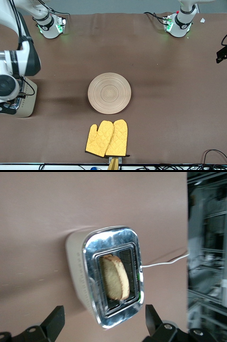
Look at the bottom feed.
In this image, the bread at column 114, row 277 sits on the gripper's right.
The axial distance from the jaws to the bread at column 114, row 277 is 130 mm.
